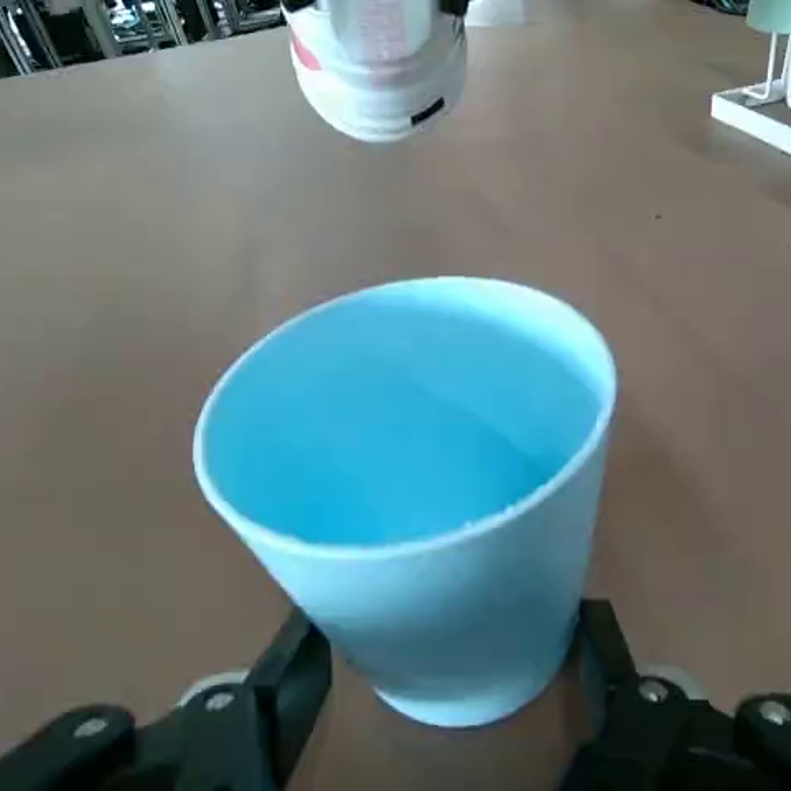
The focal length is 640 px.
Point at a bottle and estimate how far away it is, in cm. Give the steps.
Pixel: (374, 65)
Edge pixels: (295, 71), (465, 71)
Size in pixels = 465 - 295 = 170 px
True size ~ 6.3 cm
Depth = focal length * true size / size in pixels = 640 * 6.3 / 170 = 23.7 cm
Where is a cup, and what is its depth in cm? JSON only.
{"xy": [404, 478], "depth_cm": 16.7}
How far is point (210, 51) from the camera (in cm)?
92.5
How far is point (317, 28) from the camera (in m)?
0.21
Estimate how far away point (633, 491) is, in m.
0.20
